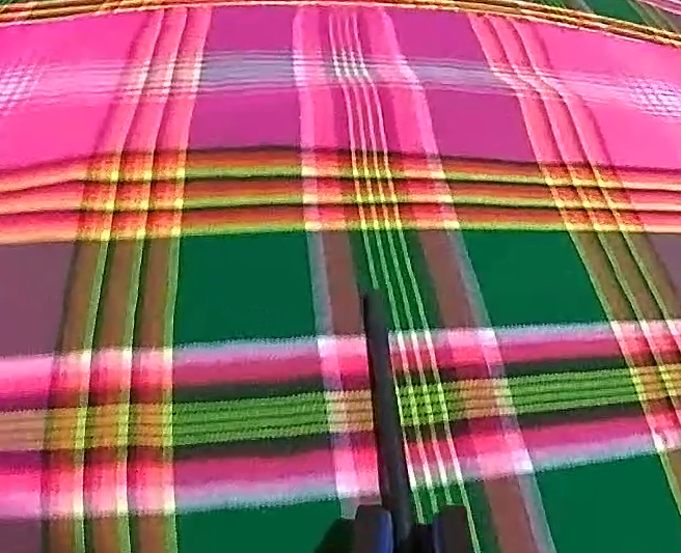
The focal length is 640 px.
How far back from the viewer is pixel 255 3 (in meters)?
0.261

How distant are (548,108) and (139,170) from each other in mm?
150

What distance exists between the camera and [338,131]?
20.4 cm

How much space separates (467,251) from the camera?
177 mm

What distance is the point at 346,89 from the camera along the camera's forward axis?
8.66 inches

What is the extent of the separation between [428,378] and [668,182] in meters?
0.134

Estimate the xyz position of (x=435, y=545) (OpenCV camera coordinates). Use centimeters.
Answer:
(1.6, 4.6, 10.1)

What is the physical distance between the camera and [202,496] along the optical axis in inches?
4.88

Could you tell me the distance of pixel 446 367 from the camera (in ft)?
0.494

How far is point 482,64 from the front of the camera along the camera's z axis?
0.246m

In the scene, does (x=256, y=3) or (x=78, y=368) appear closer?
(x=78, y=368)

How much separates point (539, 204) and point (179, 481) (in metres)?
0.136

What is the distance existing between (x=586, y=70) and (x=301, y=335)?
19.0cm

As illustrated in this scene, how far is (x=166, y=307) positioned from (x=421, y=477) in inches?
2.89

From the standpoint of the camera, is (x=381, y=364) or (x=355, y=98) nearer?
(x=381, y=364)

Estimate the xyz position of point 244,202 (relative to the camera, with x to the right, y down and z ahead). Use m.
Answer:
(-0.027, -0.021, 0.179)

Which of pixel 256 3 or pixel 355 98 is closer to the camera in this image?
pixel 355 98

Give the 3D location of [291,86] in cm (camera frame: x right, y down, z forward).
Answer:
(-1.8, -6.7, 21.8)

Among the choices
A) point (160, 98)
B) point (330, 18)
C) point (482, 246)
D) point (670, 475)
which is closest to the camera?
point (670, 475)

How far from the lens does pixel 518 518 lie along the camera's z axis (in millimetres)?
127

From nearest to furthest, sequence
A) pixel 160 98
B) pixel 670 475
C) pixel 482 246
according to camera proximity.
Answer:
1. pixel 670 475
2. pixel 482 246
3. pixel 160 98

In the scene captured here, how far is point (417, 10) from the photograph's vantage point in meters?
0.272

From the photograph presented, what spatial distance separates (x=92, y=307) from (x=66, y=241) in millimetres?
25
